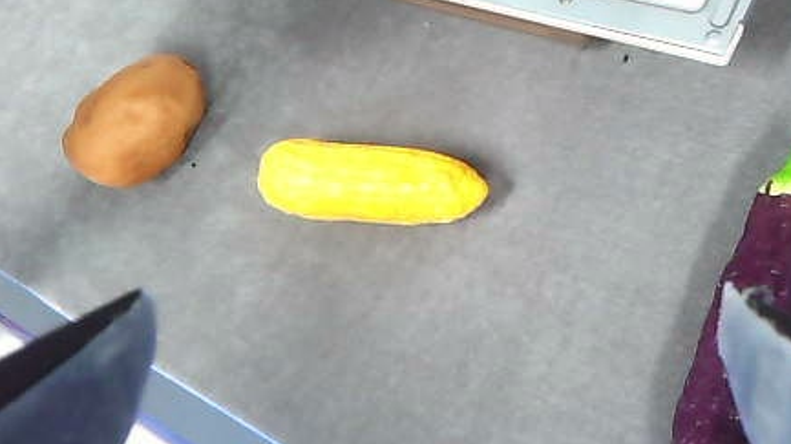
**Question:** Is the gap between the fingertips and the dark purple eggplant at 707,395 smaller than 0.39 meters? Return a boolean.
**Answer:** true

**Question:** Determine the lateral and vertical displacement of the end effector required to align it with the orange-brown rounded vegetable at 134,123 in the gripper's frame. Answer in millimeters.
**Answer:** Move the gripper 188 millimeters to the left and 91 millimeters down.

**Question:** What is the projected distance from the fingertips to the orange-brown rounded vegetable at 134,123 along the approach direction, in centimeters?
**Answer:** Roughly 35.2 centimeters.

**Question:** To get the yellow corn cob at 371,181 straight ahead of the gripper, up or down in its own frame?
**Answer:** In the gripper frame, the vertical direction toward the yellow corn cob at 371,181 is down.

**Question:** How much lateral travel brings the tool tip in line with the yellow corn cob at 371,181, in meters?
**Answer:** My estimate is 0.039 meters to the left.

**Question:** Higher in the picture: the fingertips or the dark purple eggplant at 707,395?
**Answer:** The fingertips are higher in the picture.

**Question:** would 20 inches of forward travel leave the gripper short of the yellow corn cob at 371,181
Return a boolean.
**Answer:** false

